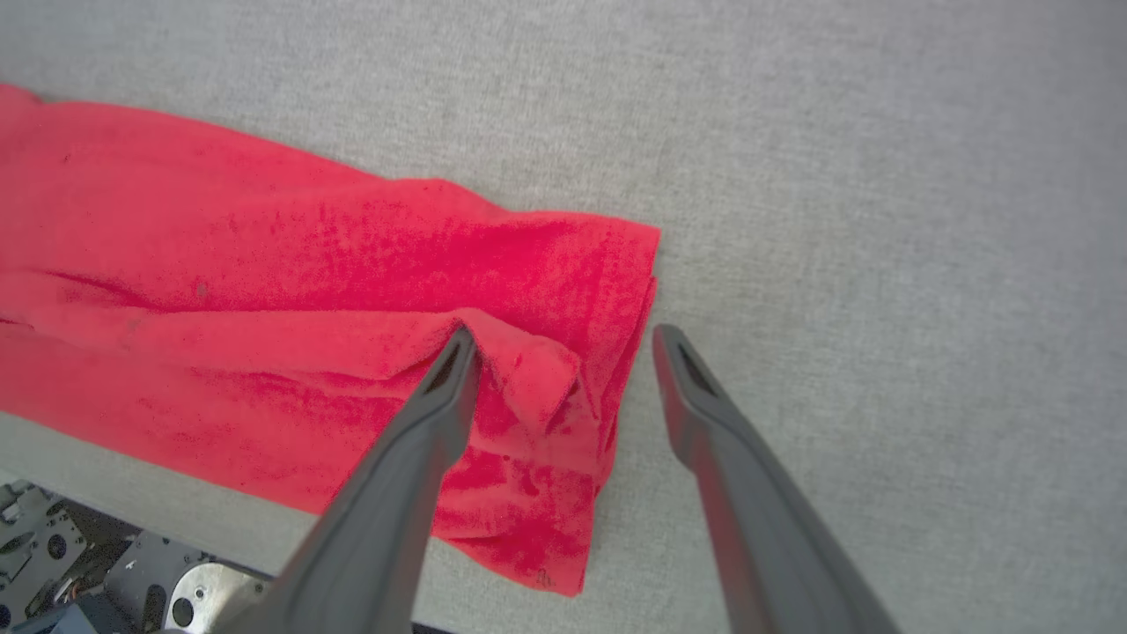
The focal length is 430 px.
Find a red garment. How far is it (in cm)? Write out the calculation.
Position in the image: (244, 283)
Edge pixels: (256, 495), (333, 163)
Span in pixels = sqrt((333 - 256)^2 + (495 - 163)^2) = 341 px
Real span: about 13.4 cm
Distance from the camera = focal length * real span / span in pixels = 430 * 13.4 / 341 = 16.9 cm
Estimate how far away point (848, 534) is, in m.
0.15
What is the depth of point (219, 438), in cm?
16.7
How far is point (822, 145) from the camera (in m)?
0.15
